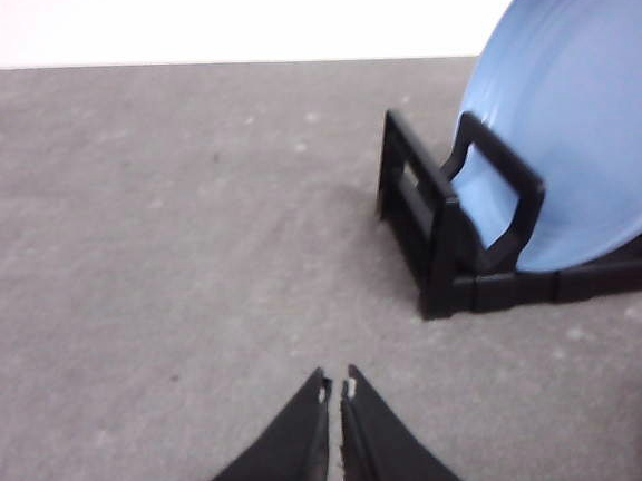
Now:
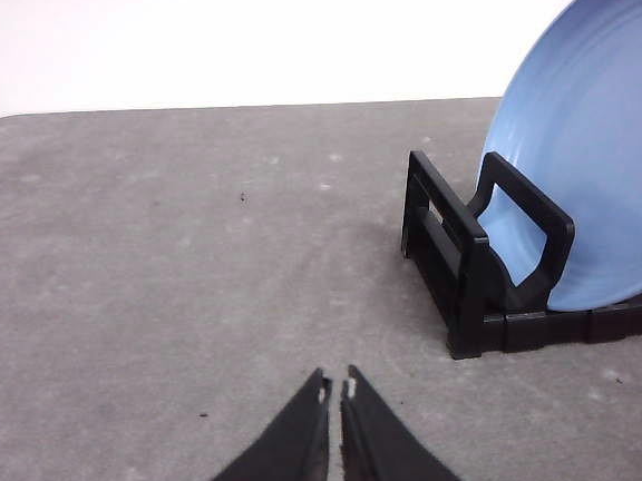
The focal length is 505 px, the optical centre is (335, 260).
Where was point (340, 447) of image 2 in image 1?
on the gripper
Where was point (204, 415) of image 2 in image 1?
[176, 379]
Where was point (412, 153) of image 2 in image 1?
[389, 113]
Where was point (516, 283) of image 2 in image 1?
[487, 245]
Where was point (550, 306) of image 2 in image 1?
[519, 267]
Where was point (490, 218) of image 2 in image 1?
[464, 180]
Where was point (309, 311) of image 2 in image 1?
[282, 274]
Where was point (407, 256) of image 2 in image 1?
[381, 219]
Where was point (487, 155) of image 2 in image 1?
[463, 115]
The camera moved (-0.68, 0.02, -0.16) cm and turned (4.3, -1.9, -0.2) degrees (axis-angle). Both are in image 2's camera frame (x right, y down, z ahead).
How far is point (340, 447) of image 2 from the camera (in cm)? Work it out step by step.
Match in image 1: it moves with the camera, so can't triangulate
Estimated depth ~ 11.0 cm
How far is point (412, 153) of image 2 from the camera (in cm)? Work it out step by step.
Match in image 1: (389, 113)
Lens distortion: small
Corrected for the turn = (389, 113) rotated by (-4.3, 1.9, 0.2) degrees = (405, 153)
Disparity in x = 405 - 412 = -7 px, too small to triangulate
Estimated depth ~ 35.1 cm
